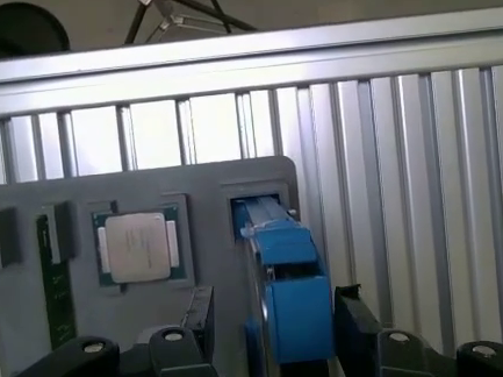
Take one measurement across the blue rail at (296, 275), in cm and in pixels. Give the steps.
Real span ≈ 2.0 cm
Edges: (264, 285), (324, 267)
Apparent span = √((324 - 264)² + (285 - 267)²) = 63 px
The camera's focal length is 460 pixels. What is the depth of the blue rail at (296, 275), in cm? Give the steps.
Depth = focal length · real span / apparent span = 460 · 2.0 / 63 = 14.6 cm
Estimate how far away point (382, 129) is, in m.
0.298
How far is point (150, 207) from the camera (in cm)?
28.8
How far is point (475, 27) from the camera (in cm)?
29.4
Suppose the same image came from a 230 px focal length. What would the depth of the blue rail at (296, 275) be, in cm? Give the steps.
Depth = focal length · real span / apparent span = 230 · 2.0 / 63 = 7.3 cm
